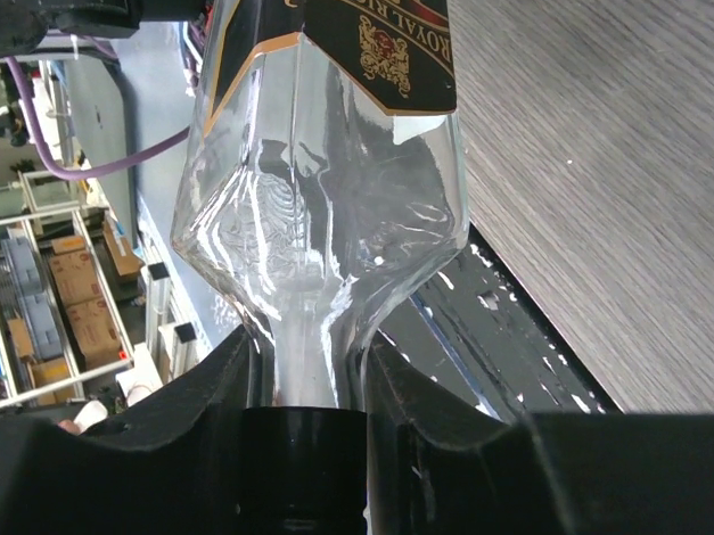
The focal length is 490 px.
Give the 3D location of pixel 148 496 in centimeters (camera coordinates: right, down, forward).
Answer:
(-2.2, 2.5, 5.1)

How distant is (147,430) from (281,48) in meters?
0.085

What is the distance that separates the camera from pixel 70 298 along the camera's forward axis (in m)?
3.572

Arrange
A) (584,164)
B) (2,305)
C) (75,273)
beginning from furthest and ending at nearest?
(75,273) > (2,305) > (584,164)

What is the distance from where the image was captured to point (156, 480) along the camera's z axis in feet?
0.169

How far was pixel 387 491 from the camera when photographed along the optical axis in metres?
0.088

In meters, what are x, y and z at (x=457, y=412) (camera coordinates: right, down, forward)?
(0.016, 0.024, 0.082)

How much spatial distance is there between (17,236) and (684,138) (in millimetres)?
4499

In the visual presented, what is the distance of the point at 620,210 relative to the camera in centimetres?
19.8

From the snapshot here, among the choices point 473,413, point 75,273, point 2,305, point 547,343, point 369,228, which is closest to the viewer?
point 473,413

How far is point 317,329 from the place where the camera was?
4.38 inches

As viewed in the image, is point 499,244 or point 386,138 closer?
point 386,138

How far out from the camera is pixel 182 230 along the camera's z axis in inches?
4.54

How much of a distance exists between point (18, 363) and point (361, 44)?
13.003ft

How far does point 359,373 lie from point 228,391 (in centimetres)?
3.4

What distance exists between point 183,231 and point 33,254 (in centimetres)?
425.1

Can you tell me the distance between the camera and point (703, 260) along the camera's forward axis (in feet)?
0.592

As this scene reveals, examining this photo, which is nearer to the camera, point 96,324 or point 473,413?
point 473,413

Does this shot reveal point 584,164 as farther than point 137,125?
No

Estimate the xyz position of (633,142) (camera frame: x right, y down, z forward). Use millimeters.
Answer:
(100, -45, 188)

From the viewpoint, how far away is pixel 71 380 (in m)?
3.215

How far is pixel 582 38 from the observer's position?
0.631 ft

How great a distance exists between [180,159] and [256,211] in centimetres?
52.6
